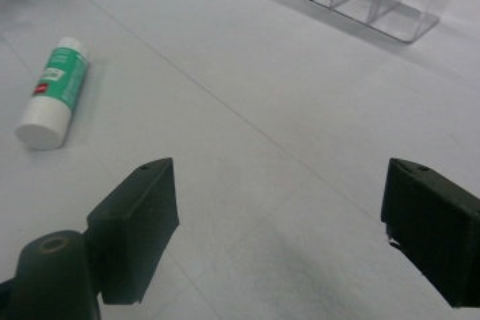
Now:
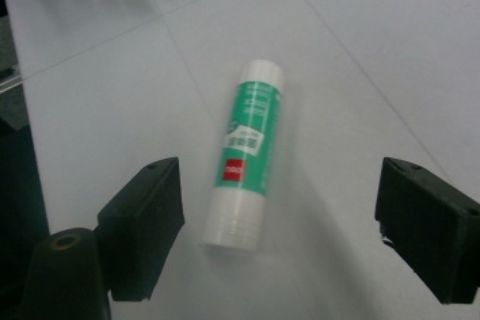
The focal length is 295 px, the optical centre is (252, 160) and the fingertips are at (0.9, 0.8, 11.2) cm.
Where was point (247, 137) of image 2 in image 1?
[51, 72]
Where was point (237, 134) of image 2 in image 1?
[45, 72]
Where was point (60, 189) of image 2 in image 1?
out of view
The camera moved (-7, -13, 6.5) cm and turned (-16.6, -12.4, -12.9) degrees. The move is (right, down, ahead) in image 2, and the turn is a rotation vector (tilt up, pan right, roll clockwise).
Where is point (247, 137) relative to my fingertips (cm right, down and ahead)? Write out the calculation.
In image 1: (51, 72)
Lens distortion: small
Without the rotation = (51, 72) rotated by (16.6, 12.4, 12.9) degrees = (145, -55)
Disparity in y = -55 - 137 = -192 px
Pixels from centre = -55 - 160 = -215 px
Depth = (focal length * move down - pixels from centre * move ahead) / disparity = (295 * (-13) - (-215) * 6.5) / (-192) = (-3835 - (-1397.5)) / (-192) = -2437.5 / (-192) = 12.7 cm
Right of the camera = (x - centre x) * depth / focal length = (247 - 252) * 12.7 / 295 = -0.2 cm
Down from the camera = (y - centre y) * depth / focal length = (137 - 160) * 12.7 / 295 = -1.0 cm
From the fingertips = (right, down, depth) - fingertips = (-0.2, -1.0, 12.7) - (0.9, 0.8, 11.2) = (-1.1, -1.8, 1.5) cm
Would closing now pinch that exact spot? no
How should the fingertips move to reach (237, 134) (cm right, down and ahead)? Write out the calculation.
In image 1: (45, 72)
Lens distortion: small
Without the rotation = (45, 72) rotated by (16.6, 12.4, 12.9) degrees = (139, -56)
Disparity in y = -56 - 134 = -190 px
Pixels from centre = -56 - 160 = -216 px
Depth = (focal length * move down - pixels from centre * move ahead) / disparity = (295 * (-13) - (-216) * 6.5) / (-190) = (-3835 - (-1404)) / (-190) = -2431 / (-190) = 12.8 cm
Right of the camera = (x - centre x) * depth / focal length = (237 - 252) * 12.8 / 295 = -0.7 cm
Down from the camera = (y - centre y) * depth / focal length = (134 - 160) * 12.8 / 295 = -1.1 cm
From the fingertips = (right, down, depth) - fingertips = (-0.7, -1.1, 12.8) - (0.9, 0.8, 11.2) = (-1.6, -1.9, 1.6) cm
Would closing now pinch that exact spot? no
